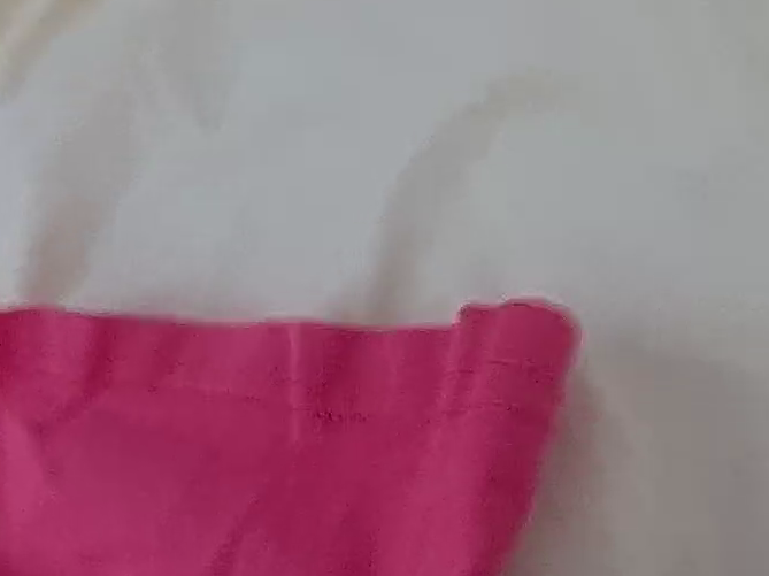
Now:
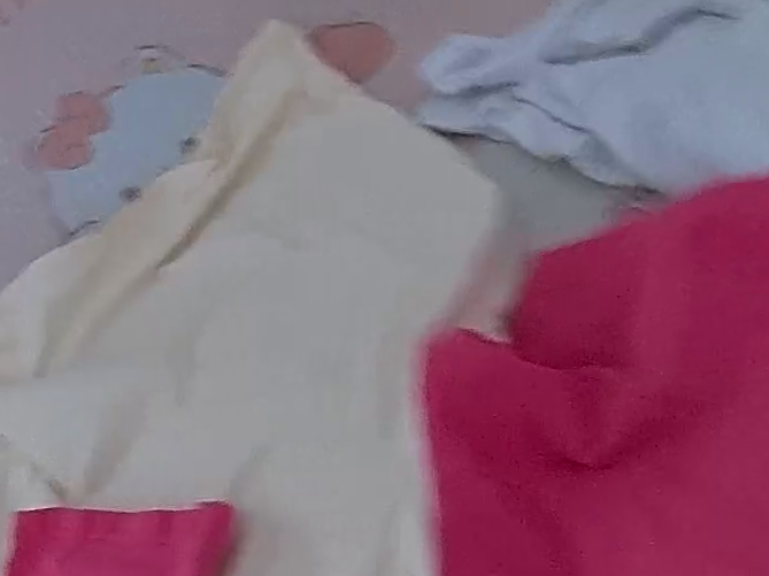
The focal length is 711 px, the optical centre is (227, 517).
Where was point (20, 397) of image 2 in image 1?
out of view
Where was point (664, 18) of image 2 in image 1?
out of view
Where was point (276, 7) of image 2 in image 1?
out of view
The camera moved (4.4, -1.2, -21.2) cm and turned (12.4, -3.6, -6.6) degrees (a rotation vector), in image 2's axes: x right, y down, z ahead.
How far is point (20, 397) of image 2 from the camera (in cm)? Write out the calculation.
Match in image 1: out of view, so can't triangulate
Depth by eye ≈ 52.6 cm
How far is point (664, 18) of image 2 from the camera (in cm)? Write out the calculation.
Match in image 1: out of view, so can't triangulate
Depth by eye ≈ 23.1 cm
